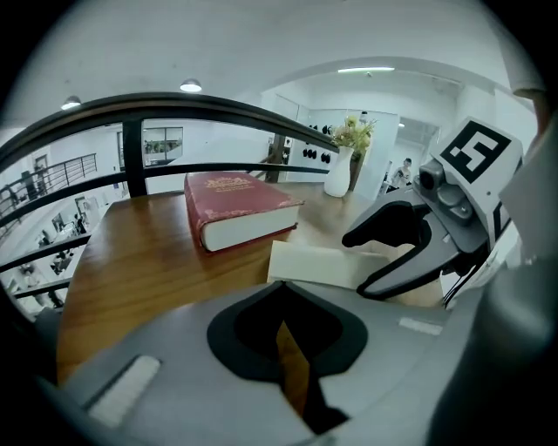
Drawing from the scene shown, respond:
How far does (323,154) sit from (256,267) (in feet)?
13.17

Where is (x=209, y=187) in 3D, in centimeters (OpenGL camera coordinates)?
(-14.3, 6.4, -23.8)

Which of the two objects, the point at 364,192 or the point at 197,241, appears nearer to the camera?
the point at 197,241

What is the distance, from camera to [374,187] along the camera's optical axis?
2701 millimetres

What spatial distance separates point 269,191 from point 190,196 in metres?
0.15

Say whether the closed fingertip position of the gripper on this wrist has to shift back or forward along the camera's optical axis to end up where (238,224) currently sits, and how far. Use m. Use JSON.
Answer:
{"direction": "forward", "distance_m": 0.056}

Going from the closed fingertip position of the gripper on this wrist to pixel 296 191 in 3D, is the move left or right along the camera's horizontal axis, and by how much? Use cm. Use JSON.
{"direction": "right", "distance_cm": 4.4}

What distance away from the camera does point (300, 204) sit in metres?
0.23

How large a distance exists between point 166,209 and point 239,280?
0.23m

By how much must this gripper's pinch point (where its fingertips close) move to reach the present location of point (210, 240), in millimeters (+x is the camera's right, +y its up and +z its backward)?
(-95, 28, -39)

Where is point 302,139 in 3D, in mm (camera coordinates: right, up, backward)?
(106, 427, -630)

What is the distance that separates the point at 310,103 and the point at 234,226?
15.384 ft

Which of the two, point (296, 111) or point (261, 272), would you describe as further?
point (296, 111)

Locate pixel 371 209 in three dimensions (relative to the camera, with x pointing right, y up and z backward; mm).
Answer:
(120, 14, -156)

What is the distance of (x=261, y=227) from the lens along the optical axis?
199 mm

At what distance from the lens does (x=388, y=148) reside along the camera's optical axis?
2232 mm

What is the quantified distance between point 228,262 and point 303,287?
0.10 m

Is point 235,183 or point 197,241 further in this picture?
point 235,183

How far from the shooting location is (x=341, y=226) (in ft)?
0.97

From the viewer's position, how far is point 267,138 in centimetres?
259.7

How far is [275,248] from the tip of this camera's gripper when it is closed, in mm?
46

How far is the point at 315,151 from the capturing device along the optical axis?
360.9 centimetres

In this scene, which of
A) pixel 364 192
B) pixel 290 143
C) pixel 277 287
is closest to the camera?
pixel 277 287

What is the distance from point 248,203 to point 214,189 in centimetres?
9.3

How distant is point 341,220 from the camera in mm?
323

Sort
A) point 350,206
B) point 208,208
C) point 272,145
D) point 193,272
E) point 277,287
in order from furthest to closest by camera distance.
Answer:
point 272,145 → point 350,206 → point 208,208 → point 193,272 → point 277,287

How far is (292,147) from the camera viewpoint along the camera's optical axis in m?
3.71
